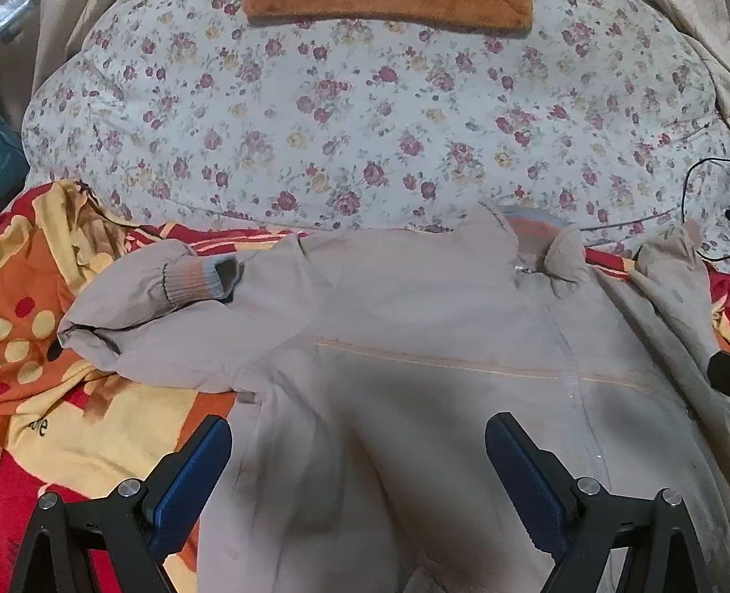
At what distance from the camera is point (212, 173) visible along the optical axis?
0.540 meters

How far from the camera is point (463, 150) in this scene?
0.533 metres

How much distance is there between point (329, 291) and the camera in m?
0.375

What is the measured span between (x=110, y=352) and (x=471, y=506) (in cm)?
39.4

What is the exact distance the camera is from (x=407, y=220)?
0.559 metres

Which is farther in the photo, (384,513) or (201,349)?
(201,349)

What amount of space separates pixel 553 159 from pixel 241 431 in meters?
0.661

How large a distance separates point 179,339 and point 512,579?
1.213 ft

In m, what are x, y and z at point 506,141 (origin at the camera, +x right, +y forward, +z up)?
(0.259, 0.531, 0.289)

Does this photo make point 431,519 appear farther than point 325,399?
No

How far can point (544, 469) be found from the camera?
7.2cm

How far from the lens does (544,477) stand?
6.9 cm

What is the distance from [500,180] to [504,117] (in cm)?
13.5

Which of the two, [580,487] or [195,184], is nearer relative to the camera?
[580,487]

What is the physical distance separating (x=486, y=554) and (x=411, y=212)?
0.501 m

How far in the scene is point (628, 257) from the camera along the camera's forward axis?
1.673 ft

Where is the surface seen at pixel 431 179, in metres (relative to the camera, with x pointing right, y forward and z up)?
(0.112, 0.540, 0.200)

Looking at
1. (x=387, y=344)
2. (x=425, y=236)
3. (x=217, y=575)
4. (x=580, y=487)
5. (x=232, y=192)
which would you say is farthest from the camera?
(x=232, y=192)

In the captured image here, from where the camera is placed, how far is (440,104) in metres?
0.524

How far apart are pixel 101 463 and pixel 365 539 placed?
0.250m

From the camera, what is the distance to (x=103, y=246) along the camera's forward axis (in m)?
0.468

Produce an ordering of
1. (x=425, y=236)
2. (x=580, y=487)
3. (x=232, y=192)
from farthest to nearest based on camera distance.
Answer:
1. (x=232, y=192)
2. (x=425, y=236)
3. (x=580, y=487)

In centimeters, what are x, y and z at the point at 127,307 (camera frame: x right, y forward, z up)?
(-27.0, 31.1, -0.7)
